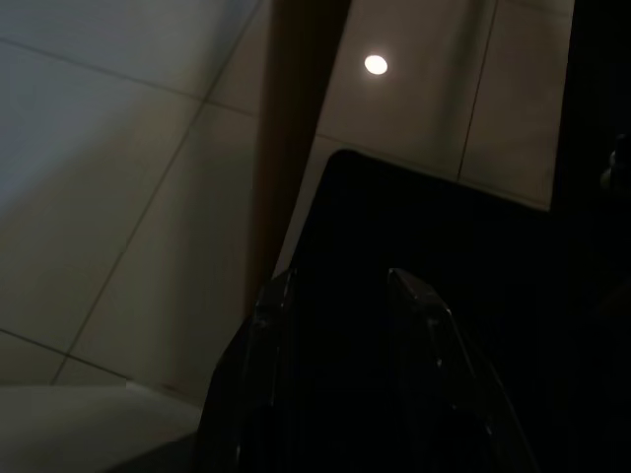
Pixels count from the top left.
Determine the additional camera distance of the point at (x=127, y=77) over the point at (x=528, y=175). Measure in m.
It's 0.152 m deeper.
Is the camera more than 0.5 m away from the point at (x=463, y=137)?
Yes
Is the separation between the point at (x=371, y=93) and the camera under 0.69 m?
No
Depth reading at the point at (x=190, y=138)? Measure in m.
That's 0.896 m.
Could you check if the point at (x=188, y=84) is closer to the camera than 0.4 m?
No
Say the depth of the point at (x=517, y=14). Measure in m.
Somewhere near 1.006 m.
